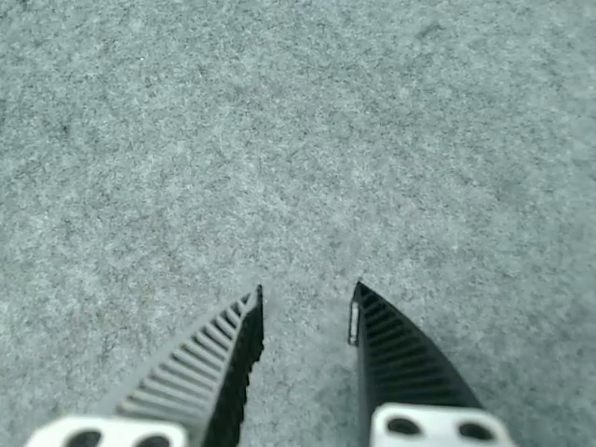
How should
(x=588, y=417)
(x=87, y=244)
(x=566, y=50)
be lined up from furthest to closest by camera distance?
(x=566, y=50) → (x=87, y=244) → (x=588, y=417)

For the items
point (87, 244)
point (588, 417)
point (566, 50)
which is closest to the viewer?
point (588, 417)

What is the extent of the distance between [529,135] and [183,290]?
7.32 inches

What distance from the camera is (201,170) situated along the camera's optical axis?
214 millimetres

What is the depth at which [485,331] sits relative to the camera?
0.179 meters

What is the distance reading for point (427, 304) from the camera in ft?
0.604

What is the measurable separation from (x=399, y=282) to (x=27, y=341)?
16.7 cm

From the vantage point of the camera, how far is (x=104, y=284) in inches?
7.64

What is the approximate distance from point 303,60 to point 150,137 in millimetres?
94

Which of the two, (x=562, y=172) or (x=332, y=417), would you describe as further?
(x=562, y=172)

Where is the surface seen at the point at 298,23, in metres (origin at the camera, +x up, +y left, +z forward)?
(0.117, -0.001, 0.247)

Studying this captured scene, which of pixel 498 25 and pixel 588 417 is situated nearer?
pixel 588 417

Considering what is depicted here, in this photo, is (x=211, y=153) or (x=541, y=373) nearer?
(x=541, y=373)

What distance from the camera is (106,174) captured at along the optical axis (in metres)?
0.216

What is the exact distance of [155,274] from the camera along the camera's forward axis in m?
0.195

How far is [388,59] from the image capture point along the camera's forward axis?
234mm

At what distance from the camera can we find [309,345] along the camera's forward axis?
180 millimetres

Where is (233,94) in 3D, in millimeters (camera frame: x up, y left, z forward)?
(71, 35, 230)

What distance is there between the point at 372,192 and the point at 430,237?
0.113ft

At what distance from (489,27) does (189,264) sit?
8.28 inches

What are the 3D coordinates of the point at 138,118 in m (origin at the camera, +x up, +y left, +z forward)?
(0.057, 0.085, 0.227)

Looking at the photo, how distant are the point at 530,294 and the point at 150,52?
234 millimetres

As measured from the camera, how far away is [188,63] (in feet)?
0.785
